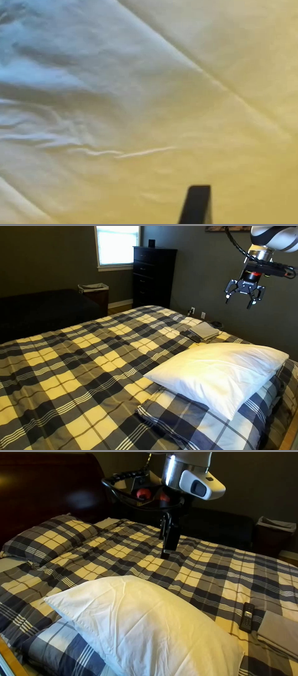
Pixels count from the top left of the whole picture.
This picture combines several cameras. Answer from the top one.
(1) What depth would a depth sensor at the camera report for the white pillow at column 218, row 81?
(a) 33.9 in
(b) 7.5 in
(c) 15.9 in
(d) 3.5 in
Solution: c
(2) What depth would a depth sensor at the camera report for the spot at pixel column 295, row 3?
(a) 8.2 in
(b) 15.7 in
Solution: b
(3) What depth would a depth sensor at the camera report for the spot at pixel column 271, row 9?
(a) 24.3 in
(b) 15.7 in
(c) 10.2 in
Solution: b
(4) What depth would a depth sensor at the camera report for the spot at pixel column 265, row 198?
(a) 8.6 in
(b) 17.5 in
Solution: b
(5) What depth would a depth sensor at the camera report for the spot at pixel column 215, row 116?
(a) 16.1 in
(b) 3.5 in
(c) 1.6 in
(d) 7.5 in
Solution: a
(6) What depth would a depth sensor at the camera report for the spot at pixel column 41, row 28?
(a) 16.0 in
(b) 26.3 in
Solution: a
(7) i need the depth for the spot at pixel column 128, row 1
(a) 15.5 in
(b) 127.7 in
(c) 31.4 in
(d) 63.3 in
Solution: a
